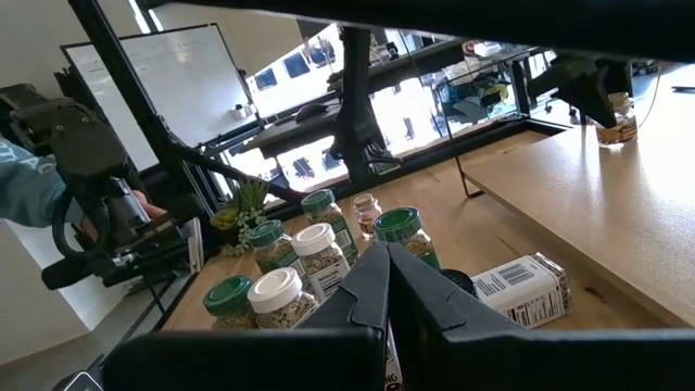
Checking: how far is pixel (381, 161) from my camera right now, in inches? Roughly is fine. 30 inches
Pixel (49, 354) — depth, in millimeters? 2583 millimeters
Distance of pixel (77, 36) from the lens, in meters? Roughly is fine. 2.31 meters
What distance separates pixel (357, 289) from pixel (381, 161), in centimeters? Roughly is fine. 70 centimeters
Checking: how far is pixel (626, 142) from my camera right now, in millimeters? 428 millimeters
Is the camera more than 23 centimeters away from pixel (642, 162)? yes
